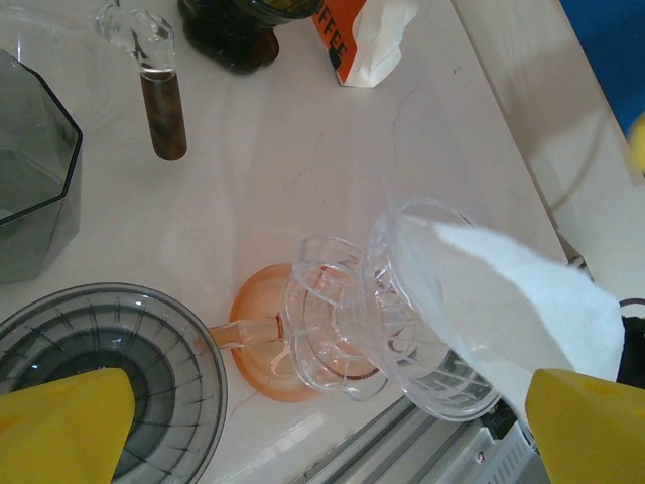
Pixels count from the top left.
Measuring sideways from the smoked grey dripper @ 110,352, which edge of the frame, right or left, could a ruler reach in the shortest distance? Left.
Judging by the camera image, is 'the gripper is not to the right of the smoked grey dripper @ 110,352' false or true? False.
